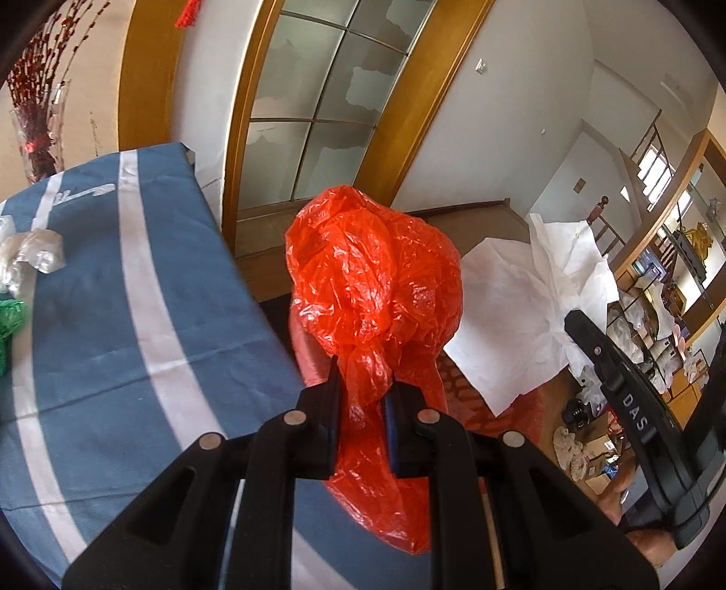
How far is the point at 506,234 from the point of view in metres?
2.636

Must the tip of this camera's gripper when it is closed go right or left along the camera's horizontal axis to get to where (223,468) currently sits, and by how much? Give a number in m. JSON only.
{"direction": "left", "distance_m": 0.036}

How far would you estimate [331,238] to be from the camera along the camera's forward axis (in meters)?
0.113

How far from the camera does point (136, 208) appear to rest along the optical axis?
0.692 feet

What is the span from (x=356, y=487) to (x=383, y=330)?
2.34 inches

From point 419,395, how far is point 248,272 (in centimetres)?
122.5

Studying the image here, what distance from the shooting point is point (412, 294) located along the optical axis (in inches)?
4.00

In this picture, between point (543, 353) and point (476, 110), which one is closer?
point (543, 353)

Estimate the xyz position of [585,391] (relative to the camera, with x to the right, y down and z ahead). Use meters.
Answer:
(1.451, 0.616, 1.286)

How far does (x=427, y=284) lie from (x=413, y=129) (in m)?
1.492

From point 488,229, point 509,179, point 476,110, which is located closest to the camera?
point 476,110

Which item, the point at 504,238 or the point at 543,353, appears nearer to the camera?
the point at 543,353

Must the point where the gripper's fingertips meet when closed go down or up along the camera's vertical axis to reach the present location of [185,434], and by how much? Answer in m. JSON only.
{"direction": "down", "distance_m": 0.044}

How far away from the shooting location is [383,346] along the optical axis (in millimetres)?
96

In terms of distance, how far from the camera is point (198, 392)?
5.56 inches

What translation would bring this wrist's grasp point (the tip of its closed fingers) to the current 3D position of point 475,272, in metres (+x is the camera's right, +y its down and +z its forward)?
(0.085, -0.053, 0.063)

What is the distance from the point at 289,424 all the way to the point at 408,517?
0.060m

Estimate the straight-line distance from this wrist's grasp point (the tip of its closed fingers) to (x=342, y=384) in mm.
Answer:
35

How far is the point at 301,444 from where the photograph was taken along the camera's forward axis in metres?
0.069

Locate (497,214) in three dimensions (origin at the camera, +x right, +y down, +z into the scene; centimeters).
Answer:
(163.5, -97.8, 295.9)

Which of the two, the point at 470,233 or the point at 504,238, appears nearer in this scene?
the point at 470,233

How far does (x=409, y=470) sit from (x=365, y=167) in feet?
5.743

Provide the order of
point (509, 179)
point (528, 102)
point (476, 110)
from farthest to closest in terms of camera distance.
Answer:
point (509, 179)
point (528, 102)
point (476, 110)

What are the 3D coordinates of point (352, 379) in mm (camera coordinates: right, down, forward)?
(-3, 28, 93)

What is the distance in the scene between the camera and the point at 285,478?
0.052 m

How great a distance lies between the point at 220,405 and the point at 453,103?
1700 millimetres

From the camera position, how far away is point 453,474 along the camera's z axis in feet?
0.174
